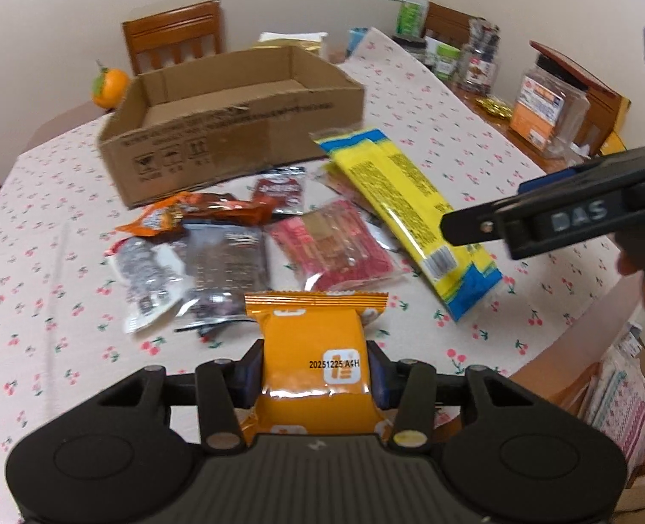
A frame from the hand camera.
Tell me the distance between the camera and the flat orange foil snack packet at column 316, row 348. Roughly is fine. 5 inches
distance from camera to the open brown cardboard box at column 235, row 126? Roughly is fine. 10 inches
Is the camera more than 20 inches away from the surface at column 288, row 203? no
How much farther from the viewer is the surface at column 52, row 274 than the surface at column 249, row 472? Roughly is fine. 7 inches
